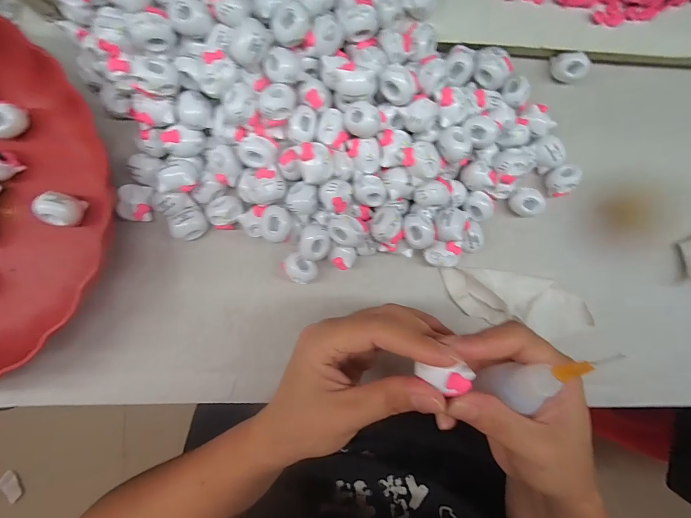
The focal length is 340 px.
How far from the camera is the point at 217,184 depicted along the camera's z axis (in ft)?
0.794

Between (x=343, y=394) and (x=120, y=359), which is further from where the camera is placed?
(x=120, y=359)

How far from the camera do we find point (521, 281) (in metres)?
0.265

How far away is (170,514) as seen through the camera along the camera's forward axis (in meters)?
0.215

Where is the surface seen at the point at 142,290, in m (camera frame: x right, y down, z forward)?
(-0.153, 0.024, 0.255)

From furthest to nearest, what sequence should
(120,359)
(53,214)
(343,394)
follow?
1. (120,359)
2. (53,214)
3. (343,394)

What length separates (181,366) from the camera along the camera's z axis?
25.6cm

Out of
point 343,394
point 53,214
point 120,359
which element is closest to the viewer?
point 343,394

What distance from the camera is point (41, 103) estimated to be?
24.2cm

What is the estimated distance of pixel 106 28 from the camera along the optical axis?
0.208 m

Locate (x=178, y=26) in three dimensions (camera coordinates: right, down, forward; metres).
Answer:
(-0.102, -0.142, 0.208)

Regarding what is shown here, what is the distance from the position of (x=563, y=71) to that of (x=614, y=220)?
135 millimetres

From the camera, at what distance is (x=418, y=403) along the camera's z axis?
0.161 m

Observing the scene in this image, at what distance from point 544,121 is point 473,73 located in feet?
0.213

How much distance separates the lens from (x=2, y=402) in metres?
0.239

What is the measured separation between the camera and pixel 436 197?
0.761 feet

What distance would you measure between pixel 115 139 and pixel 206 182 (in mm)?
83

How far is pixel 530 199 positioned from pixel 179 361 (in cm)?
29.0

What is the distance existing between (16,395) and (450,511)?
0.321 metres

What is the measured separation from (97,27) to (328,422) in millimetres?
268

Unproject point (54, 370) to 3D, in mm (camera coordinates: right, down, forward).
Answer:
(-207, 79, 241)

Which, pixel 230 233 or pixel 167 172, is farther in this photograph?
pixel 230 233
